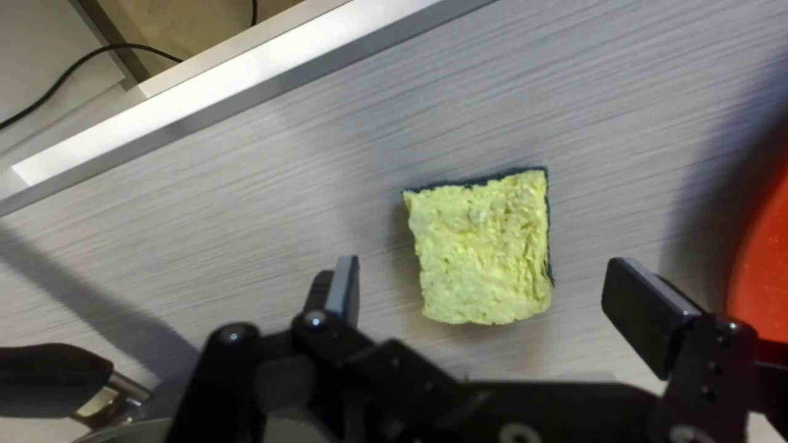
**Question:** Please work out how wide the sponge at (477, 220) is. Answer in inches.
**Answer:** 1.9 inches wide.

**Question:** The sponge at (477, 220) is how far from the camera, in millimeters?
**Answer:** I'd estimate 164 millimeters.

